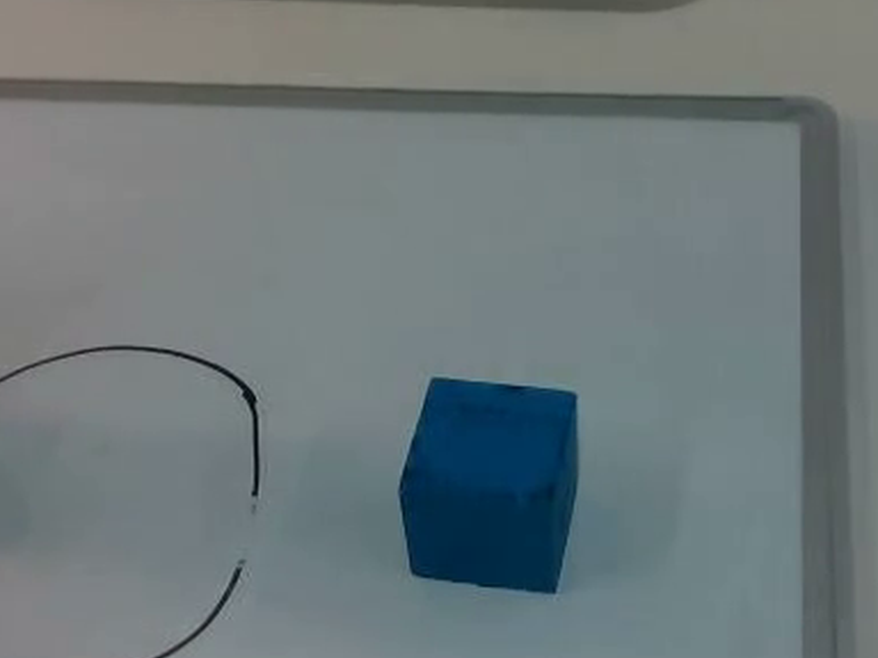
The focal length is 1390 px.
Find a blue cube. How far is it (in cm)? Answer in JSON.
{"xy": [490, 485], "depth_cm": 42.6}
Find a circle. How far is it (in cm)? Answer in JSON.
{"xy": [53, 512], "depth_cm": 49.8}
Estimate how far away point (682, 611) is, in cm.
45.6
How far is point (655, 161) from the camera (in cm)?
61.3
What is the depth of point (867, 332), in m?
0.545
